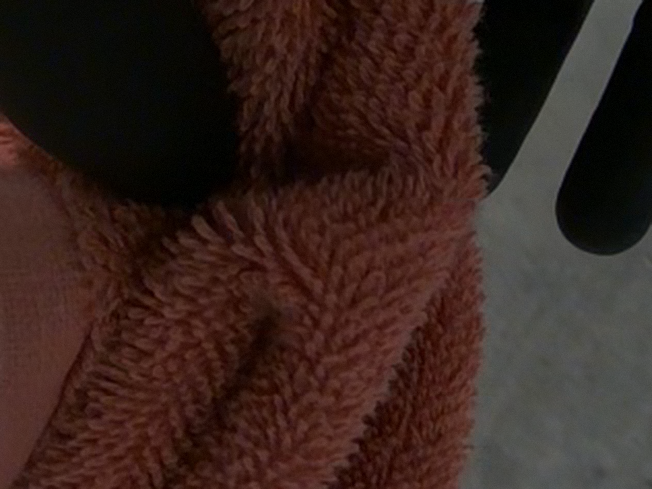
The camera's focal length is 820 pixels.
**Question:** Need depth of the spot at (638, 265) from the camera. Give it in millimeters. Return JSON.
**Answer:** {"answer_mm": 632}

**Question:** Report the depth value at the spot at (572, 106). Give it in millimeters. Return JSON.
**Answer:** {"answer_mm": 671}

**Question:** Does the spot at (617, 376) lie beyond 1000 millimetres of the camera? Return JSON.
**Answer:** {"answer": false}

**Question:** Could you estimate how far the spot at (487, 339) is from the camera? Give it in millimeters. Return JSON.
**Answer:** {"answer_mm": 686}

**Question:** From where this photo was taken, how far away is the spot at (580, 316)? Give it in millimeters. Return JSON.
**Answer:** {"answer_mm": 649}

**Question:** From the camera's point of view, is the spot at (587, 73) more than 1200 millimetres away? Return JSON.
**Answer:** {"answer": false}

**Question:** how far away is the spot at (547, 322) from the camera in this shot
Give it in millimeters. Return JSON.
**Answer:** {"answer_mm": 662}

